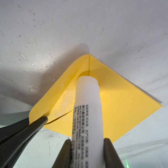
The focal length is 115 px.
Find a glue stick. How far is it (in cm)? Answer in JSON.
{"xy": [88, 107], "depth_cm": 9.0}
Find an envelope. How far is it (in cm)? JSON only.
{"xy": [122, 104], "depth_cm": 13.7}
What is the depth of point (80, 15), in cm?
8.4
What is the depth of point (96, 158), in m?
0.07
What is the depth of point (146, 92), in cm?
13.1
